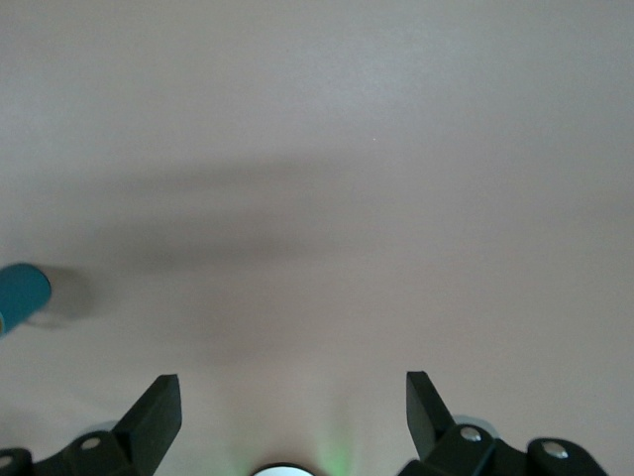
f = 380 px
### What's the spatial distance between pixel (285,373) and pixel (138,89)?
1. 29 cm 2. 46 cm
2

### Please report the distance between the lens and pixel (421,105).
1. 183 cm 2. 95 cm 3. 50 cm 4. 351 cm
3

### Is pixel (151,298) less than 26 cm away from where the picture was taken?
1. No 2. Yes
1

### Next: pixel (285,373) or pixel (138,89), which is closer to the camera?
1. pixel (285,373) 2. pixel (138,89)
2

